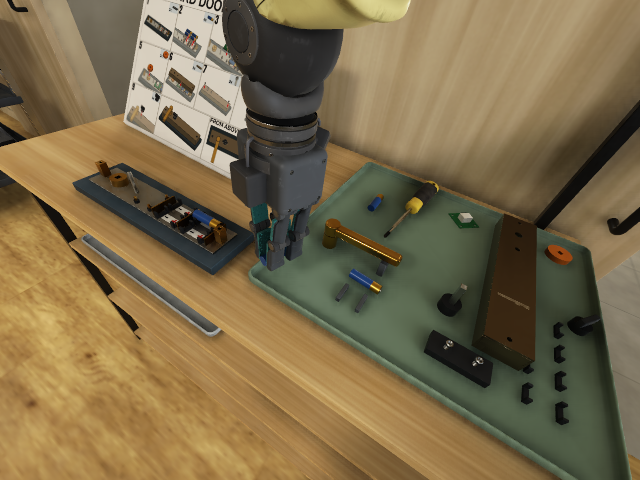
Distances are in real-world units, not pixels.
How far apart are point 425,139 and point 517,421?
530mm

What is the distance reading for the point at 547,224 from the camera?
1.832 ft

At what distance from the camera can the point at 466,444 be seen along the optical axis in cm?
28.7

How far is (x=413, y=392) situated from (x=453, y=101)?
1.748ft

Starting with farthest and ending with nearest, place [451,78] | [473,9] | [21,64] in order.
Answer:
[21,64] > [451,78] > [473,9]

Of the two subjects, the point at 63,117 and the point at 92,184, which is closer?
the point at 92,184

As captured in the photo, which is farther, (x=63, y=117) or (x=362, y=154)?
(x=63, y=117)

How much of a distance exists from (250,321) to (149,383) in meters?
0.92

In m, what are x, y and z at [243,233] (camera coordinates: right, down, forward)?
(-0.120, -0.010, 0.437)

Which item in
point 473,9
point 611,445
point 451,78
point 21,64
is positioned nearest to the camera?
point 611,445

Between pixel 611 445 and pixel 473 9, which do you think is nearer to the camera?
pixel 611 445

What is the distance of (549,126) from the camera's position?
50.1 cm

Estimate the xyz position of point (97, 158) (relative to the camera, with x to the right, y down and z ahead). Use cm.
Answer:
(-44.8, -16.4, 56.3)

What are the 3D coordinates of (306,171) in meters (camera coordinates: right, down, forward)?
(-0.012, -0.062, 0.253)

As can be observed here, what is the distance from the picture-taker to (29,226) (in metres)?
1.43

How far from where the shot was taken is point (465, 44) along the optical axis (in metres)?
0.50

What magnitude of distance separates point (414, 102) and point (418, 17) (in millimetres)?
143

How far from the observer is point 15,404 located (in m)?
0.91

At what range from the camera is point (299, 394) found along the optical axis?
529 mm

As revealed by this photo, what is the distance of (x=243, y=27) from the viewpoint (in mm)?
177

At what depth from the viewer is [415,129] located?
24.54 inches

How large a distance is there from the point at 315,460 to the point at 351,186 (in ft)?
2.09

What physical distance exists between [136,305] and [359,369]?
825mm
